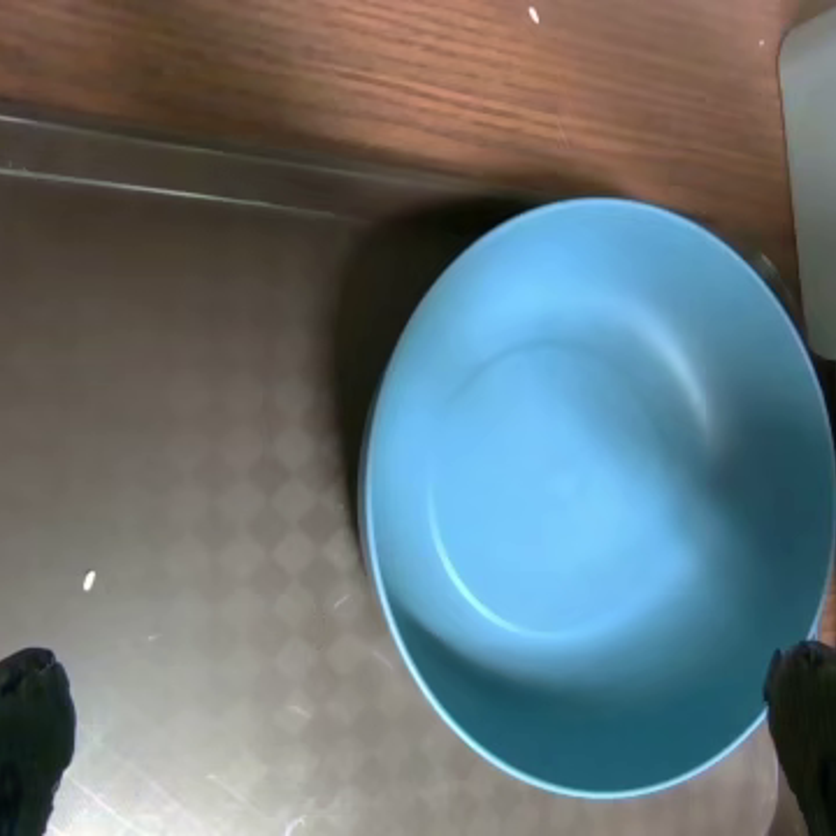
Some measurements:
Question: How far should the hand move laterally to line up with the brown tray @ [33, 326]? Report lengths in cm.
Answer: Maybe 11.5 cm to the left.

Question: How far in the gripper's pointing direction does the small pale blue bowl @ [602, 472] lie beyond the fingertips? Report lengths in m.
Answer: Looks like 0.199 m.

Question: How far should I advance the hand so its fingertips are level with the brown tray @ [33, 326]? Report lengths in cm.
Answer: I'd say 14.6 cm.

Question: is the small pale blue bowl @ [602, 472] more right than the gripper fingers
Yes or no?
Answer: Yes.

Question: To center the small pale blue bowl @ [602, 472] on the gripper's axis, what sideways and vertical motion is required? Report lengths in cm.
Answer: Move 7.7 cm to the right and 8.4 cm down.

